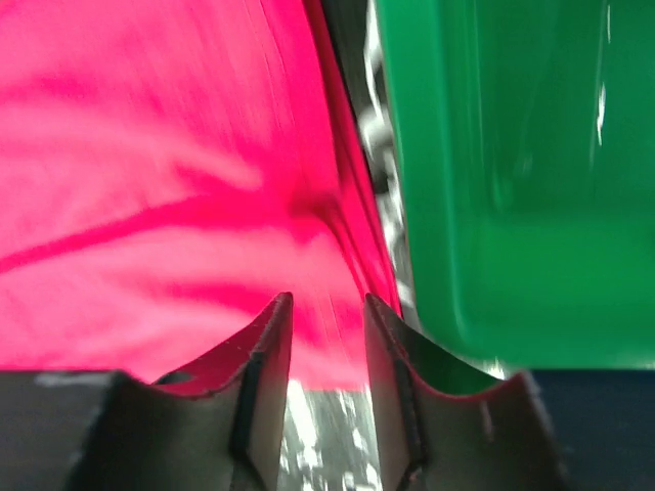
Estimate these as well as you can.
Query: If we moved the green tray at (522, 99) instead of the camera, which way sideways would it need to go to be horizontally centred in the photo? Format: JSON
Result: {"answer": "left"}
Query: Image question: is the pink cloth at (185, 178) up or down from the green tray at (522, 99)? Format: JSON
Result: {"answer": "down"}
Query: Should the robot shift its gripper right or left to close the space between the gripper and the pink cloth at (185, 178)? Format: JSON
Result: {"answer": "left"}
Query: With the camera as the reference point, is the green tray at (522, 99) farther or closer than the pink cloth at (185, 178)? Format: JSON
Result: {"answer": "closer"}
